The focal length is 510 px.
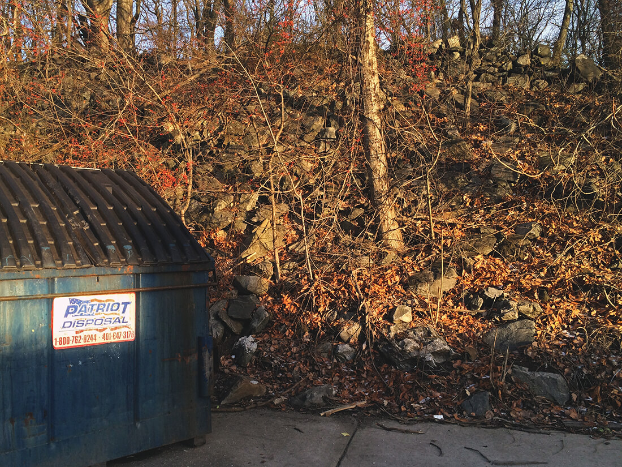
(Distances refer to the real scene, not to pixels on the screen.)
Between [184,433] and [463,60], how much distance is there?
41.4ft

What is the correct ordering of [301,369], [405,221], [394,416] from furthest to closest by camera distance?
[405,221] → [301,369] → [394,416]

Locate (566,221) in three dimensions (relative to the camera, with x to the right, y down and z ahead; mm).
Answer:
(4570, -212, 9086)

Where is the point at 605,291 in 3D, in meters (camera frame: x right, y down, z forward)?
(4.22, 0.83, 7.30)

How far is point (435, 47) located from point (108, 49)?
8.48m

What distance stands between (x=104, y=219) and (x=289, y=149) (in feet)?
20.3

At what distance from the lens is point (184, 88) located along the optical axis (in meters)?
11.6

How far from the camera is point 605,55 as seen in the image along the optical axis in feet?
44.5

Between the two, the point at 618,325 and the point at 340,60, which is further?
the point at 340,60

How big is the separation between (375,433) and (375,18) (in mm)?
8016

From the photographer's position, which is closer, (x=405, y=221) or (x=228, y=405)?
(x=228, y=405)

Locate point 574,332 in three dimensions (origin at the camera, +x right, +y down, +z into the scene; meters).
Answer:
(3.54, 1.33, 6.83)

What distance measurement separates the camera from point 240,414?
598 centimetres

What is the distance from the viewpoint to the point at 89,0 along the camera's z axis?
16.0 metres

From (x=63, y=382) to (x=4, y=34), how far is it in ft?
31.9

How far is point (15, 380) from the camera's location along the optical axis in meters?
3.91

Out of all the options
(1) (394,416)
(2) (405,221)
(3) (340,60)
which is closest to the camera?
(1) (394,416)

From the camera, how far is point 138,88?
10914 millimetres

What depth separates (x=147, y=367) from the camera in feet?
15.2

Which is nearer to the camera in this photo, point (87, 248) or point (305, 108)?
point (87, 248)

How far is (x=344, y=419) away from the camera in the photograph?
19.0 ft

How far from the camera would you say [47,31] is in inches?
447

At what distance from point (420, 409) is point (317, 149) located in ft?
21.9
